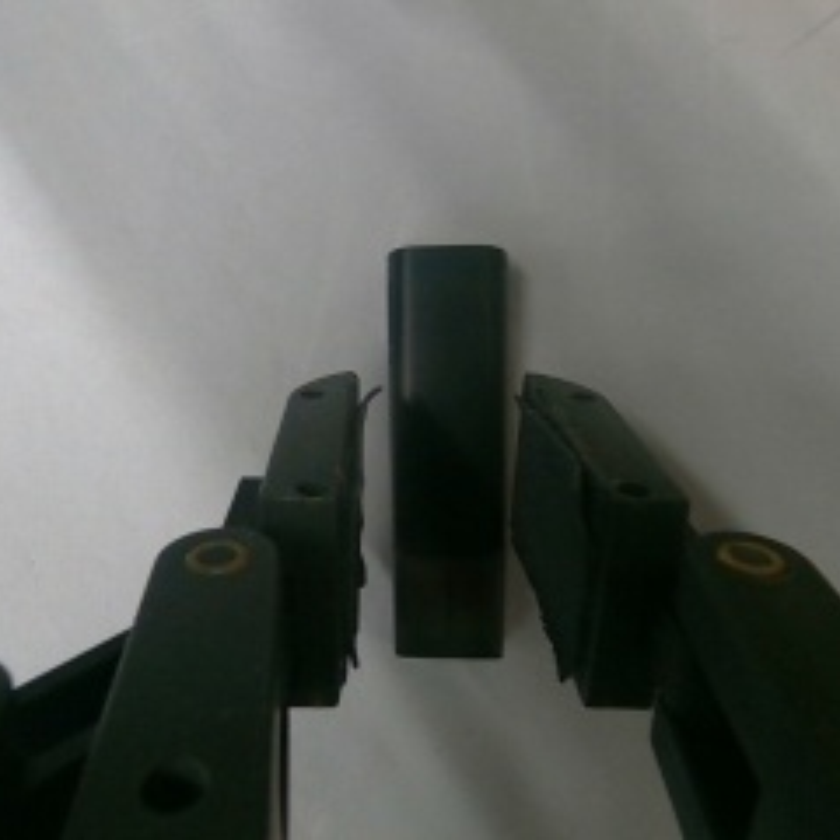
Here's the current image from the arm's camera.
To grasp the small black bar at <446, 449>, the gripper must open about 16mm.
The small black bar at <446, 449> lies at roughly 111mm from the camera.
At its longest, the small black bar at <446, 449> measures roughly 60mm.
